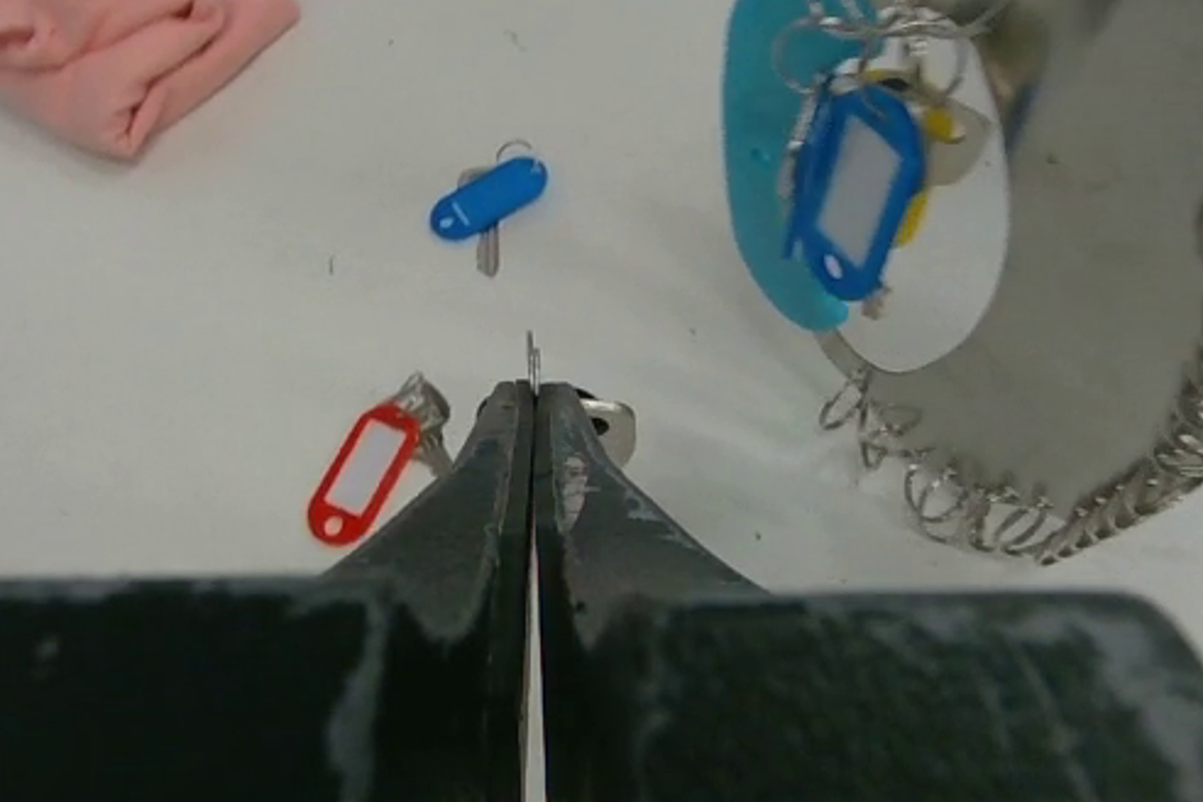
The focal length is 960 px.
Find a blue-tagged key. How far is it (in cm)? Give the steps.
Pixel: (517, 182)
Edges: (434, 231), (543, 166)
Span in the image = √((543 - 434)² + (231 - 166)²) = 127 px
True span ≈ 4.8 cm
Distance from the camera = focal length × true span / span in the image = 960 × 4.8 / 127 = 36.3 cm
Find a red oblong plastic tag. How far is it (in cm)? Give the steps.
Pixel: (370, 463)
Edges: (325, 540), (400, 409)
Span in the image = √((400 - 325)² + (540 - 409)²) = 151 px
True span ≈ 4.6 cm
Distance from the camera = focal length × true span / span in the image = 960 × 4.6 / 151 = 29.2 cm
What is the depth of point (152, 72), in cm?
39.7
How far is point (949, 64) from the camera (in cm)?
16.3
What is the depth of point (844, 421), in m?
0.290
